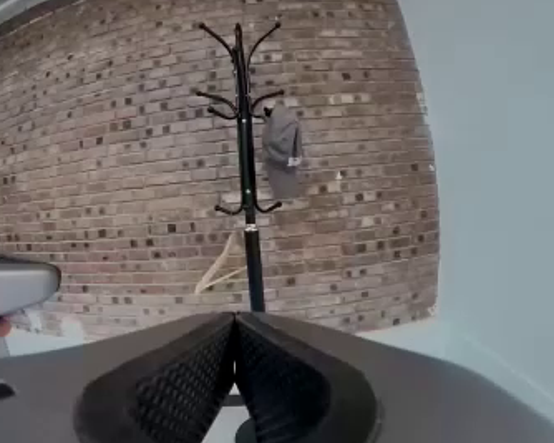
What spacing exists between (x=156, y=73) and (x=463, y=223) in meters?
1.689

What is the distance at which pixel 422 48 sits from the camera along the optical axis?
1102 mm

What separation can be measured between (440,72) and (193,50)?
126.2 cm

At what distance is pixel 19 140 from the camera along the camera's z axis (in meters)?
0.987

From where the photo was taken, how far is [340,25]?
1103 mm

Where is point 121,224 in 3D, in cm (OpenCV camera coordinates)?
(-77.3, 3.3, 112.0)

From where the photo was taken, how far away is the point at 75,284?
113.5 cm

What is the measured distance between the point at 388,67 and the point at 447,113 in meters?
0.384

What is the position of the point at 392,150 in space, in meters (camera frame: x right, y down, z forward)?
(0.590, -0.345, 1.204)

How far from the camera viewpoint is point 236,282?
3.946 feet

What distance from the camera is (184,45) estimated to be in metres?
1.037

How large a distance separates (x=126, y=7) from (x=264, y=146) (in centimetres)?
128.1

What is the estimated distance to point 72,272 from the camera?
3.690ft

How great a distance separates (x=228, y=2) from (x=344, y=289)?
162.2 centimetres

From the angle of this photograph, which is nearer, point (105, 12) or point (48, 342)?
point (105, 12)

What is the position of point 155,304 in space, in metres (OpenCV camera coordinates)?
(-0.611, 0.442, 1.185)

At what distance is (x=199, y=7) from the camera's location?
1.015 meters

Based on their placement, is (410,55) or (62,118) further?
(410,55)

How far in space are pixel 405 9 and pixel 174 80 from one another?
137.4 centimetres

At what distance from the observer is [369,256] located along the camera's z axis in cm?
124.9
